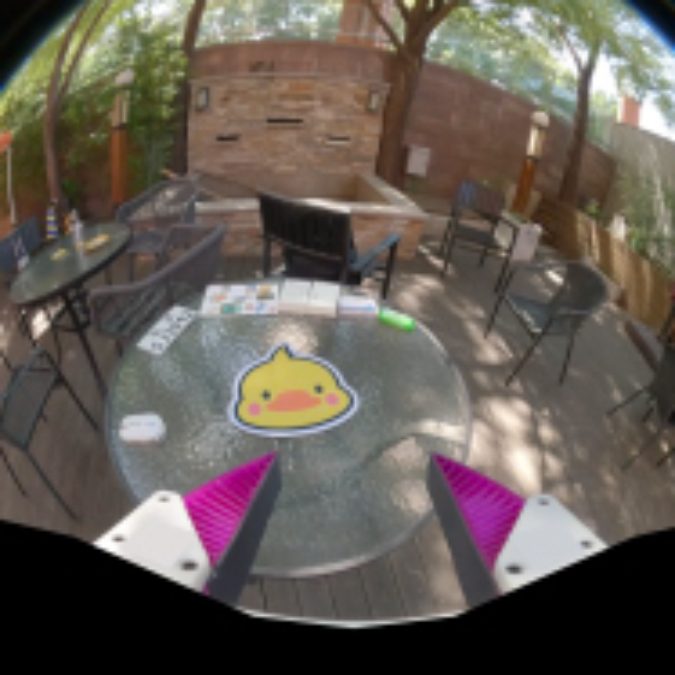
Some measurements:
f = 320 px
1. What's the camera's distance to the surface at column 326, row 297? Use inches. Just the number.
32.8
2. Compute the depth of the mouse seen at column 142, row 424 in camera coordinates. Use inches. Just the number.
18.7
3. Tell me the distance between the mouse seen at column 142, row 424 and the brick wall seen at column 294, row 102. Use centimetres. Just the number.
413.7
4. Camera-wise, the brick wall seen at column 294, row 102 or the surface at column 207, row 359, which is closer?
surface at column 207, row 359
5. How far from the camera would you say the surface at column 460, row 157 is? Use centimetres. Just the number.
405.1
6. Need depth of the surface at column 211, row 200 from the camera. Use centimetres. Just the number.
321.2
